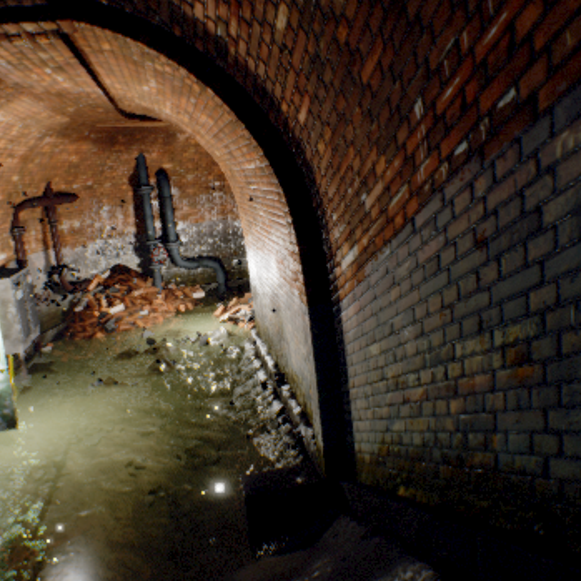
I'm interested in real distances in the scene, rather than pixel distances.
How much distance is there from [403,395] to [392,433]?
17.3 inches

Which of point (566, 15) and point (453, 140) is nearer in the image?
point (566, 15)

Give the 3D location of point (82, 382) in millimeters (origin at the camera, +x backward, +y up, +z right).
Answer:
(-9077, -1563, -3617)

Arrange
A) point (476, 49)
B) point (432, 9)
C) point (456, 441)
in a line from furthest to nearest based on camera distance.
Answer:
point (456, 441), point (432, 9), point (476, 49)

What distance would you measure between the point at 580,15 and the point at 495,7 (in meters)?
0.38

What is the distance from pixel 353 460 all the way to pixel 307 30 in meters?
3.39

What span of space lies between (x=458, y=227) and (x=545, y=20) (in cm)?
91

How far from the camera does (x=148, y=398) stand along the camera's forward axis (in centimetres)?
839

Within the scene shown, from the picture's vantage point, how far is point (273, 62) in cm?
348

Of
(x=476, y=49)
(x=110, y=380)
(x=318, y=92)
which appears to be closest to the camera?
(x=476, y=49)

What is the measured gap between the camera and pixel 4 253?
378 inches

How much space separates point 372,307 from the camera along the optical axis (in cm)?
359

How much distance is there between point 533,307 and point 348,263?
196cm

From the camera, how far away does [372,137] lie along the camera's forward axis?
298 centimetres

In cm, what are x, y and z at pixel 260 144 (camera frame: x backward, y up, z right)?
(-407, 115, -24)

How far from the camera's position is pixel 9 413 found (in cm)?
714

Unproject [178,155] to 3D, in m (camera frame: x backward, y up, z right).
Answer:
(-12.78, 3.34, -2.78)

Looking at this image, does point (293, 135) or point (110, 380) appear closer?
point (293, 135)

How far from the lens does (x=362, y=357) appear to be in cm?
398

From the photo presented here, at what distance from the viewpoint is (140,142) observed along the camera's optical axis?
11883 mm

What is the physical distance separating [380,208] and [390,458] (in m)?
1.73

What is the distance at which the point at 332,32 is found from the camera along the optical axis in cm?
286
